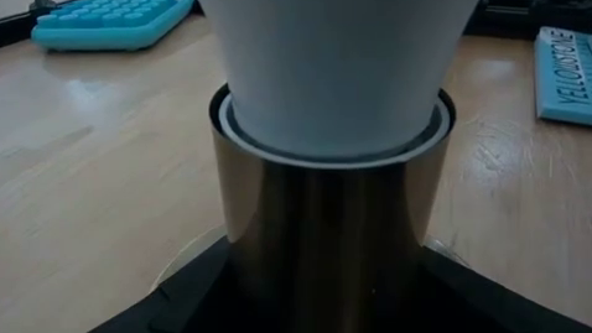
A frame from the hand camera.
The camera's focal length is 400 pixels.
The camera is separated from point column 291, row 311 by 7.5 cm.
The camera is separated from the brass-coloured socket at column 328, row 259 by 6.6 cm.
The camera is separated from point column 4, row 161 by 19.5 cm.
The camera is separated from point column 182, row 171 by 18.3 cm.
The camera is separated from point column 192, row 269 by 8.2 cm.
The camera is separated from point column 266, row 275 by 7.3 cm.
